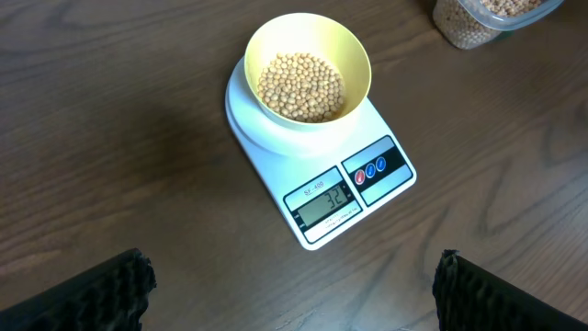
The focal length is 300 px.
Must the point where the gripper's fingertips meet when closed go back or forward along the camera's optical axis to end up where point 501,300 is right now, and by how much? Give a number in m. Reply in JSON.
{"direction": "back", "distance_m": 0.026}

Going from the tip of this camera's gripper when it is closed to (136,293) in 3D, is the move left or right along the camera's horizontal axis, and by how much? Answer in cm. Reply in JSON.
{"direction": "left", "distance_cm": 4.8}

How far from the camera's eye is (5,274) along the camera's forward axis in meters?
0.27

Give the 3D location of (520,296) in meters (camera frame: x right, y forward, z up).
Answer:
(0.051, 0.067, -0.030)

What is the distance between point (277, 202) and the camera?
0.976 ft

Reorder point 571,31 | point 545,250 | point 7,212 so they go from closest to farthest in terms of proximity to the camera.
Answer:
point 7,212, point 545,250, point 571,31

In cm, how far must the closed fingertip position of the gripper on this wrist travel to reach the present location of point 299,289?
22.0

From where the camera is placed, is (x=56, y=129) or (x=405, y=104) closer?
(x=56, y=129)

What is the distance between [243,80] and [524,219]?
1.183ft

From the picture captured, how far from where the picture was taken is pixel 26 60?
1.084 feet

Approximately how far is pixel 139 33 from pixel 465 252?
0.46 metres

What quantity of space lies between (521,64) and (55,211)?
0.60m

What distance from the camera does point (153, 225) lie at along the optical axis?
0.974ft

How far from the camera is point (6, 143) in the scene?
302mm

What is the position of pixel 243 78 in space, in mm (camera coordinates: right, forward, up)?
(-55, 309, 90)

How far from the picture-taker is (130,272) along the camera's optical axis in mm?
86

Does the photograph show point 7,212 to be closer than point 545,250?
Yes

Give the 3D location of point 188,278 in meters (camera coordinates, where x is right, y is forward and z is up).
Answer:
(-0.104, 0.287, -0.109)

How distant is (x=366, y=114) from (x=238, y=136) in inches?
5.64

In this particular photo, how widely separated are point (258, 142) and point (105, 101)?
0.18 metres

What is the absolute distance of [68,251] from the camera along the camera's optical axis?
0.920 ft

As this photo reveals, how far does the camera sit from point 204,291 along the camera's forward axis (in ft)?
0.94

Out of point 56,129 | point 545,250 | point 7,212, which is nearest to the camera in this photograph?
point 7,212

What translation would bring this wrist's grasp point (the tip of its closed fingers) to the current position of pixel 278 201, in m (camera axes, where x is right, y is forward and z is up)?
(-0.017, 0.202, -0.002)

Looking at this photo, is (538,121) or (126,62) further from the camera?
(538,121)

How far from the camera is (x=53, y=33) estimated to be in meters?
0.34
